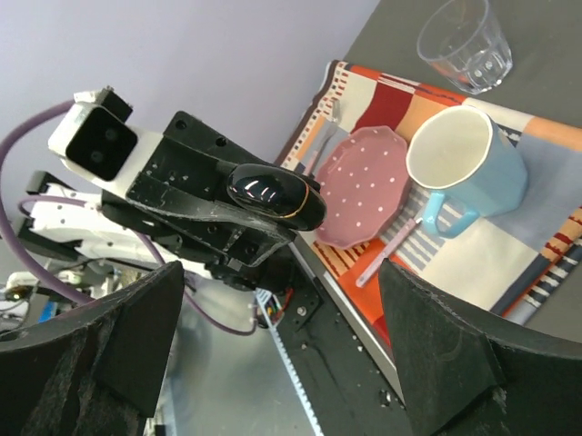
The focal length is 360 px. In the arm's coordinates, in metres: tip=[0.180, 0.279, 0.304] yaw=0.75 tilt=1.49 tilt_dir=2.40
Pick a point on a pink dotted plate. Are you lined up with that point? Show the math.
Pink dotted plate: at (365, 181)
Where the gripper would land, going straight down: (527, 364)
Gap right in the image ~ -0.127 m
Gap up in the image ~ 0.281 m
Image right, in the arm's axes = (cos(yaw), sin(yaw)) = (cos(0.75), sin(0.75)) = (0.732, 0.682)
Image up, in the arm's axes = (-sin(yaw), cos(yaw)) = (-0.682, 0.732)
Move = gap right * image right + gap up * image up = -0.127 * (0.732, 0.682) + 0.281 * (-0.682, 0.732) = (-0.285, 0.119) m
Goal = tip + move = (0.180, 0.279) + (-0.285, 0.119) = (-0.105, 0.398) m
Length of the move = sqrt((-0.285)**2 + 0.119**2) = 0.309 m
Lined up (within 0.02 m)? 0.309 >= 0.02, so no
